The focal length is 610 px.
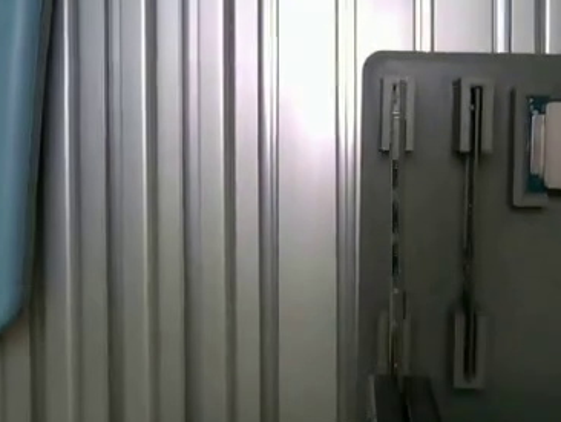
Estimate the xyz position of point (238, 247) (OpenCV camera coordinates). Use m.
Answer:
(-0.021, 0.018, 0.316)

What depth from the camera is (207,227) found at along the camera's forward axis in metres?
0.317

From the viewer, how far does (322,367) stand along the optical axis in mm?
317

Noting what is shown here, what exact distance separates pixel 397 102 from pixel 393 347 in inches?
4.77

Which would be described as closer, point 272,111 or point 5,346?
point 272,111

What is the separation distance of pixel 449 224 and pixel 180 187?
0.138 m

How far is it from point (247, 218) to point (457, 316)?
0.380 feet

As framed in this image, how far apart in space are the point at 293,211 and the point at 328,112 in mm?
53

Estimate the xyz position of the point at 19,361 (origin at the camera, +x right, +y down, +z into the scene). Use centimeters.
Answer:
(-13.4, 7.7, 33.5)

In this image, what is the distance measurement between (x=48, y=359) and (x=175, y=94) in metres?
0.152

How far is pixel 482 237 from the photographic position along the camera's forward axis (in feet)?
0.969

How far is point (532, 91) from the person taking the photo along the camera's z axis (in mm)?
279

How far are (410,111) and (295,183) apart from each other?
71mm

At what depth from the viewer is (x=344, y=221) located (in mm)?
310

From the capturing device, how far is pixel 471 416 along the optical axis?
30.3 centimetres

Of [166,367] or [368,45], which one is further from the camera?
[166,367]

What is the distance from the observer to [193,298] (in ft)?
1.057

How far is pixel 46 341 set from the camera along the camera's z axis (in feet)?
1.089

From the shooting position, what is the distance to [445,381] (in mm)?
303

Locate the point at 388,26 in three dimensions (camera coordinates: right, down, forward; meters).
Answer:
(0.055, -0.094, 0.298)

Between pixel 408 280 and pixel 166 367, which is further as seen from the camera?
pixel 166 367
